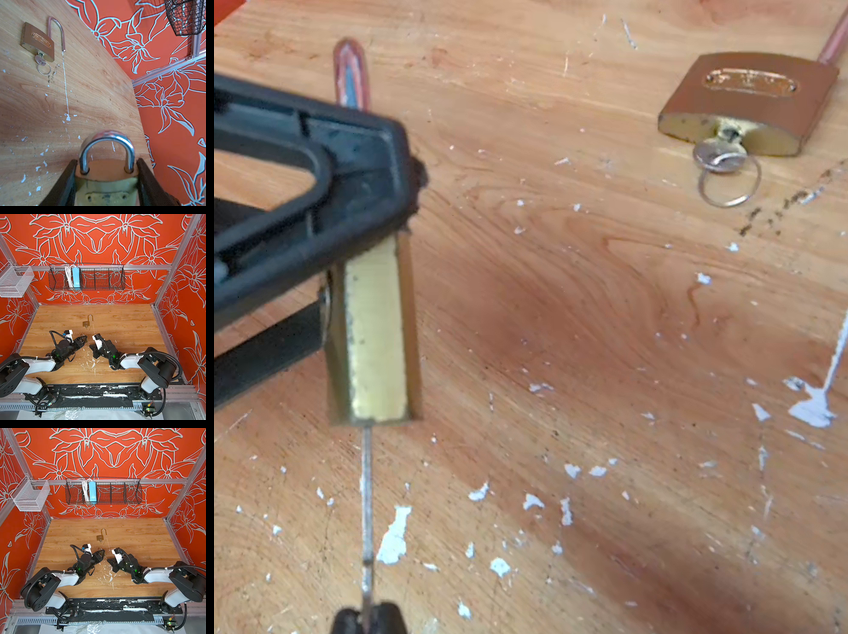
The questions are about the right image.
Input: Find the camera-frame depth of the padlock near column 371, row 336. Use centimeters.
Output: 8.4 centimeters.
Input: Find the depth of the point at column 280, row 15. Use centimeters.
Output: 48.6 centimeters.
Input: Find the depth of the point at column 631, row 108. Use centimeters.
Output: 31.9 centimeters.
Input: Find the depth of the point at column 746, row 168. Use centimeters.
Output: 28.2 centimeters.
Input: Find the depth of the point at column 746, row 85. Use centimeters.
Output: 28.9 centimeters.
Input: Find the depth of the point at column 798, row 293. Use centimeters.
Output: 24.1 centimeters.
